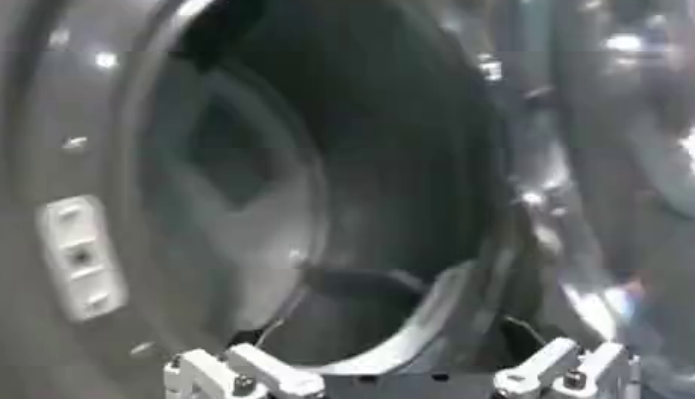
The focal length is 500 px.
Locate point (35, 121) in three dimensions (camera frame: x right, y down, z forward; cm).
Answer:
(-20.5, -5.1, 33.9)

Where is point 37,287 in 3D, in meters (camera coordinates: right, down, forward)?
(-0.205, 0.059, 0.338)

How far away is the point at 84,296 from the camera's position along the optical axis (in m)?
0.35

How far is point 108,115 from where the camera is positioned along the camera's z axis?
367 millimetres

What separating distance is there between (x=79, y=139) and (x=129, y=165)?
0.128 ft

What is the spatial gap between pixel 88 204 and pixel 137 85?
95mm

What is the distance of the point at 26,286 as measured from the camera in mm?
334

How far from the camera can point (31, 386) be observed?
33.2cm

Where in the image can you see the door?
[647, 159]

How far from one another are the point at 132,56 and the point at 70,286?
17.0cm

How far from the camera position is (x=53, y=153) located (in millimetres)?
347

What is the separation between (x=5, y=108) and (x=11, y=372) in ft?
0.56

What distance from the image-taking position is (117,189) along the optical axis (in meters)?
0.37

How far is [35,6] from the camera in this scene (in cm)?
33.4

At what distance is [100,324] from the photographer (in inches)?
14.08
